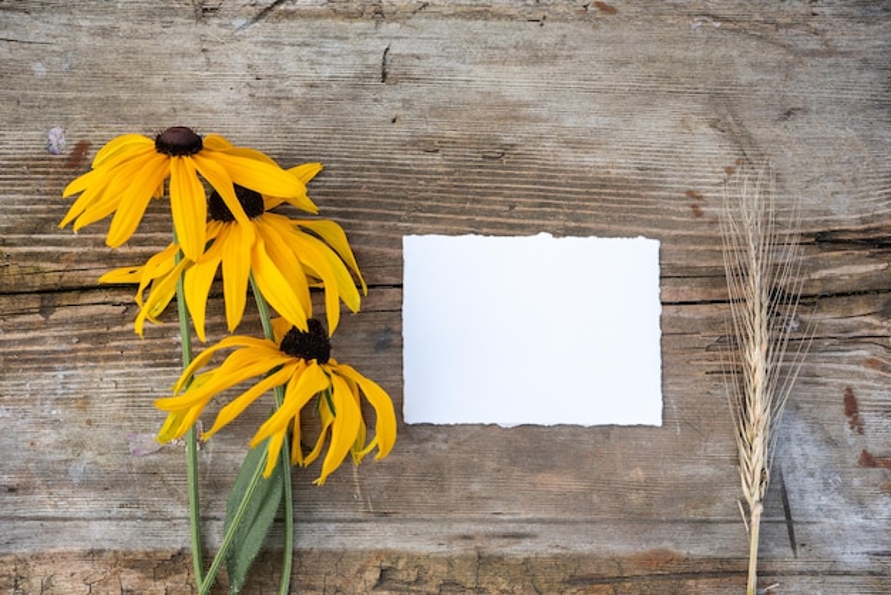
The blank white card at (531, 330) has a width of 4.5 inches.
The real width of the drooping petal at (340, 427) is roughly 0.4 inches.
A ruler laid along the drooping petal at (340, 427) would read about 1.6 inches.
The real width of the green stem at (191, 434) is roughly 0.2 inches.
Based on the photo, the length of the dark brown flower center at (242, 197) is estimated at 0.9 inches.
